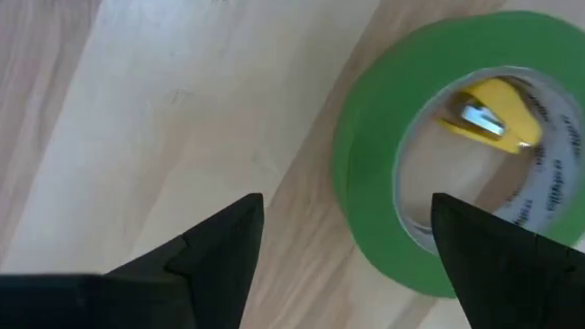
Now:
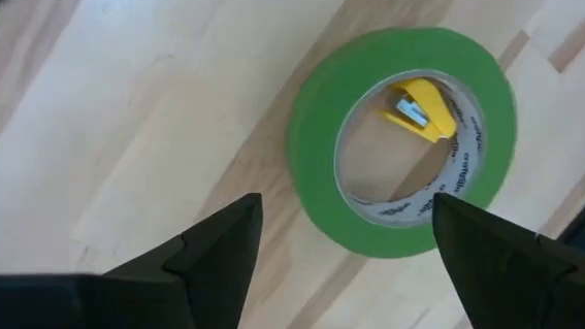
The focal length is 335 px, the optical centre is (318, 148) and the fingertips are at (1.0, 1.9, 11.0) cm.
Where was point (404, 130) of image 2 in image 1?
[475, 143]
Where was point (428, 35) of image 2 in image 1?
[498, 21]
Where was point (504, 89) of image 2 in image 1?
out of view
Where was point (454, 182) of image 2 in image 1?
[544, 196]
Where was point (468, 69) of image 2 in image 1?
[556, 57]
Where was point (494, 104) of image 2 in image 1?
out of view
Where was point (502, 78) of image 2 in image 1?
out of view
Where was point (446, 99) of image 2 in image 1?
[525, 99]
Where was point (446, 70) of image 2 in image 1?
[527, 64]
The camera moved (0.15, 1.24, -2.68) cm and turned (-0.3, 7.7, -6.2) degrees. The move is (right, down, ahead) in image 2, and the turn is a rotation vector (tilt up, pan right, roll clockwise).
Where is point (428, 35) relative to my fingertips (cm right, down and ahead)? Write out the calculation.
In image 1: (498, 21)
Lens distortion: small
With the camera's turn undone = (498, 21) rotated by (0.3, -7.7, 6.2) degrees = (456, 44)
Parallax in x = 456 − 428 = 28 px
Pixels from centre = 456 − 318 = 138 px
Depth = (focal length × move right − pixels from centre × move ahead) / parallax = (335 × 0.15 − 138 × (-2.68)) / 28 = (50.25 − (-369.84)) / 28 = 420.09 / 28 = 15.0 cm
Right of the camera = (x − centre x) × depth / focal length = (428 − 318) × 15.0 / 335 = 4.9 cm
Down from the camera = (y − centre y) × depth / focal length = (35 − 148) × 15.0 / 335 = -5.1 cm
From the fingertips = (right, down, depth) − fingertips = (4.9, -5.1, 15.0) − (1.0, 1.9, 11.0) = (3.9, -7.0, 4.0) cm
Would the fingertips close on that exact spot? no
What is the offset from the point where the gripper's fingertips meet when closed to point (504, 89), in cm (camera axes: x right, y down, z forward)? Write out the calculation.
In image 1: out of view, so can't triangulate
Depth by eye ≈ 16.7 cm
Right of the camera = (x − centre x) × depth / focal length = (504 − 318) × 16.7 / 335 = 9.3 cm
Down from the camera = (y − centre y) × depth / focal length = (89 − 148) × 16.7 / 335 = -2.9 cm
From the fingertips = (right, down, depth) − fingertips = (9.3, -2.9, 16.7) − (1.0, 1.9, 11.0) = (8.3, -4.8, 5.7) cm
Would the fingertips close on that exact spot? no
